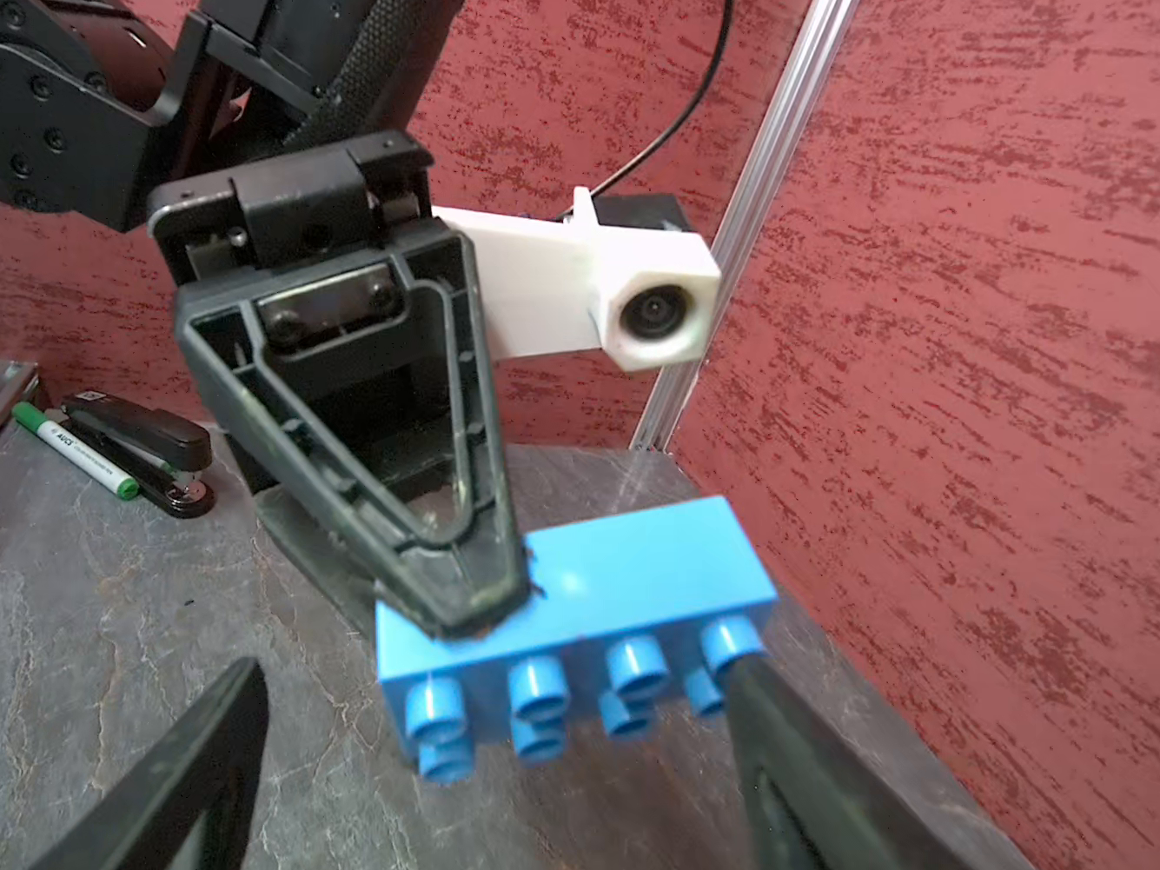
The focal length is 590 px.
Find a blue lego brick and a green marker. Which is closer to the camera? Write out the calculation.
Blue lego brick: at (655, 593), depth ≈ 9.3 cm
Green marker: at (29, 415), depth ≈ 48.2 cm
Compare the depths: 9.3 < 48.2
Answer: blue lego brick
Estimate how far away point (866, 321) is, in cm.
57.2
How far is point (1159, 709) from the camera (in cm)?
36.7
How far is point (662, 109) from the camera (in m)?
0.635
